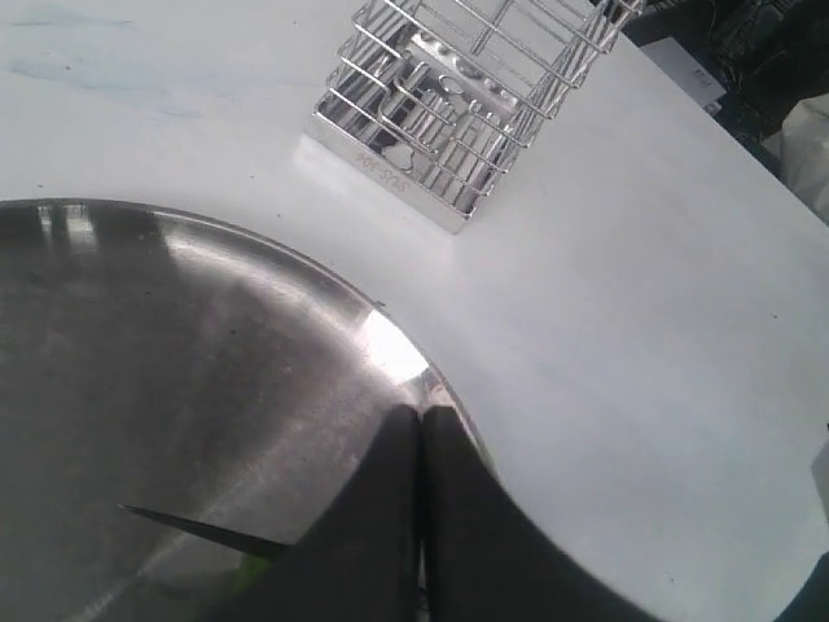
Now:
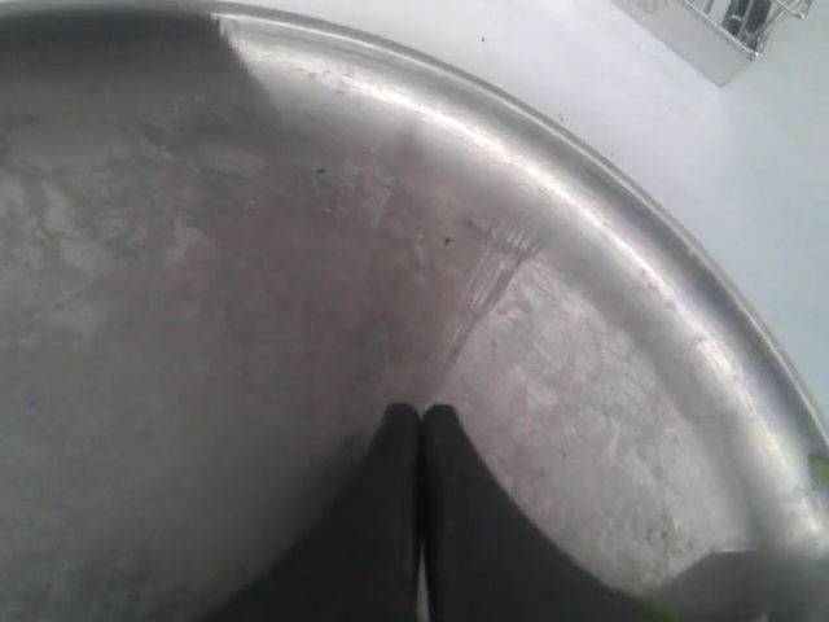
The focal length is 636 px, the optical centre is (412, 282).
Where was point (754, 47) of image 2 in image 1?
[469, 211]
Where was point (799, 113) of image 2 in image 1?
[513, 249]
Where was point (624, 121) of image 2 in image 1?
[380, 262]
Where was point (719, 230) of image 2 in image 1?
[443, 330]
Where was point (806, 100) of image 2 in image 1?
[519, 239]
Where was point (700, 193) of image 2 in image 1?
[431, 307]
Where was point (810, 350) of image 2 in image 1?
[502, 405]
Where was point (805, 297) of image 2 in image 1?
[502, 371]
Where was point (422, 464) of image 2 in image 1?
on the gripper
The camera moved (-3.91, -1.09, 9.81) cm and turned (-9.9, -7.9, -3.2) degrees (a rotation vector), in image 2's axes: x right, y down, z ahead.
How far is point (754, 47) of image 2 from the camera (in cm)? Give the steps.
In image 1: (469, 211)
Lens distortion: small
With the camera's turn undone = (469, 211) rotated by (9.9, 7.9, 3.2) degrees = (570, 99)
Shift in x = 570 − 754 = -184 px
Pixels from centre = 570 − 412 = 158 px
Depth = (focal length × move right − pixels from centre × move ahead) ÷ shift = (636 × (-3.91) − 158 × 9.81) ÷ (-184) = (-2486.76 − 1549.98) ÷ (-184) = -4036.74 ÷ (-184) = 21.9 cm
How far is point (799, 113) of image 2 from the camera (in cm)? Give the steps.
In image 1: (513, 249)
Lens distortion: small
With the camera's turn undone = (513, 249) rotated by (9.9, 7.9, 3.2) degrees = (614, 142)
Shift in x = 614 − 799 = -185 px
Pixels from centre = 614 − 412 = 202 px
Depth = (focal length × move right − pixels from centre × move ahead) ÷ shift = (636 × (-3.91) − 202 × 9.81) ÷ (-185) = (-2486.76 − 1981.62) ÷ (-185) = -4468.38 ÷ (-185) = 24.2 cm
